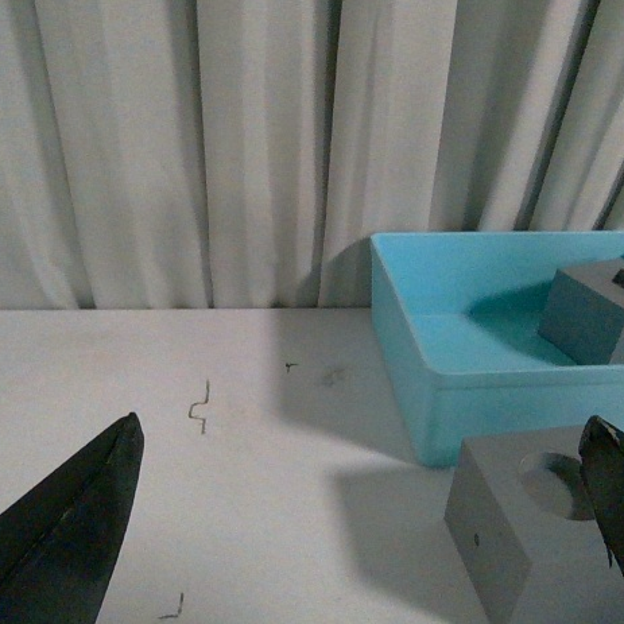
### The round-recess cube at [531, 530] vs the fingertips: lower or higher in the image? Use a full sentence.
The round-recess cube at [531, 530] is lower in the image.

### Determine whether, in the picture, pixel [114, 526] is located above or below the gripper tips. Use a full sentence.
Pixel [114, 526] appears below the gripper tips in the picture.

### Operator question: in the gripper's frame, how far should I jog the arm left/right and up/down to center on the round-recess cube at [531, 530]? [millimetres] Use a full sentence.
The in-plane displacement from the gripper axis to the round-recess cube at [531, 530] amounts to 115 millimetres to the right and 177 millimetres down.

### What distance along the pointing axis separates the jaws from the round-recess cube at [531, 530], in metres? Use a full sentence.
The forward distance from the fingertips along the tool axis to the round-recess cube at [531, 530] is 0.111 metres.

